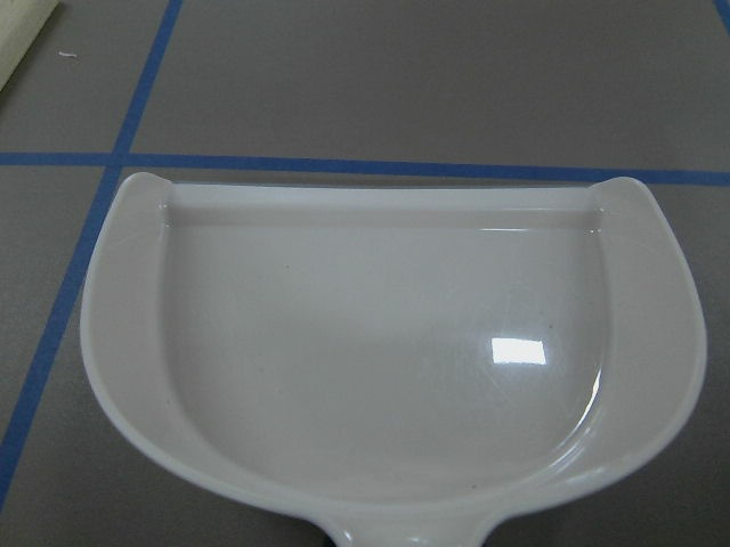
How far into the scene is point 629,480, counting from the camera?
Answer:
Point 629,480 sits about 0.217 m away.
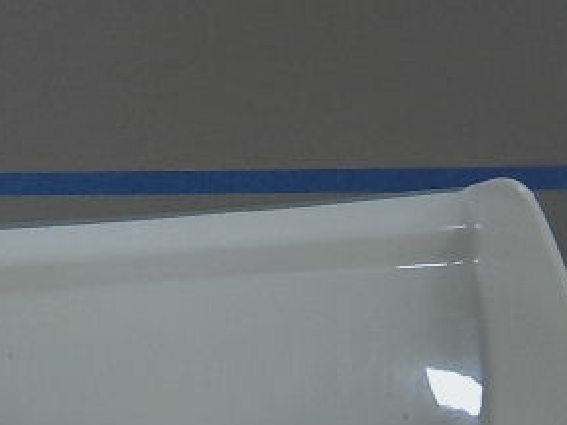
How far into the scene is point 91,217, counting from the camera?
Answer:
Point 91,217 sits about 0.307 m away.
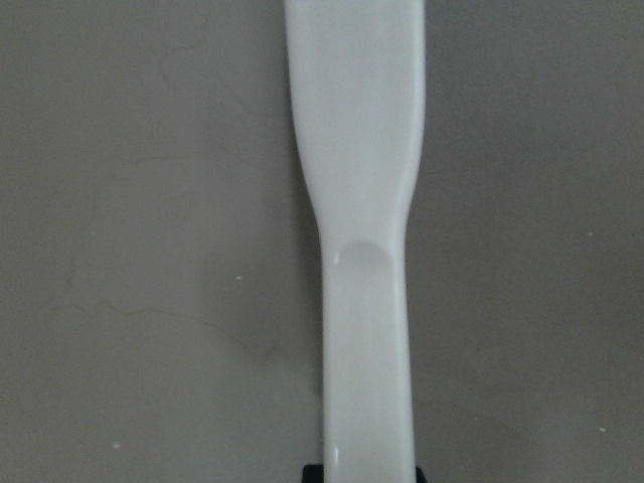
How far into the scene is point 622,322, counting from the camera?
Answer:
Point 622,322 sits about 0.201 m away.
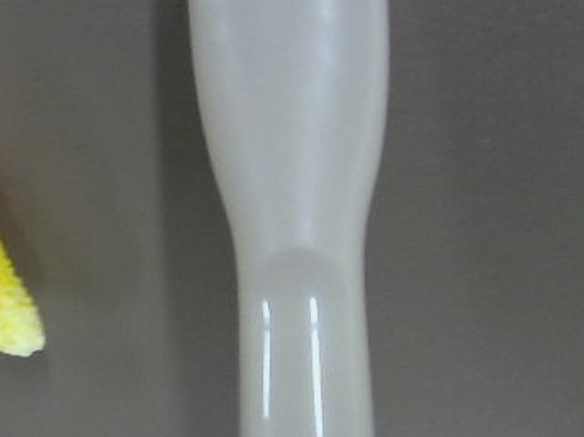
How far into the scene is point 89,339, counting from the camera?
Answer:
Point 89,339 sits about 0.259 m away.
